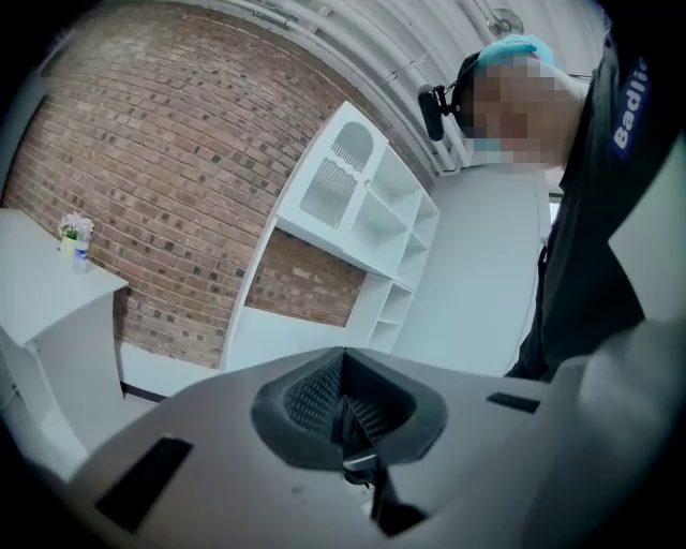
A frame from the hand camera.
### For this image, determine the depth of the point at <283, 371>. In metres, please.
Somewhere near 0.074 m.

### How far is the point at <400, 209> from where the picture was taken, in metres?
Maybe 1.027 m.

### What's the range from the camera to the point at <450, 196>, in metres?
Around 1.393 m.

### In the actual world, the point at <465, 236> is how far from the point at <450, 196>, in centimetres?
approx 50.7 cm

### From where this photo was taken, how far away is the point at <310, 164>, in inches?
Roughly 20.9 in.

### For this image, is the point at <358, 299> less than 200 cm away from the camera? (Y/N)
Y.

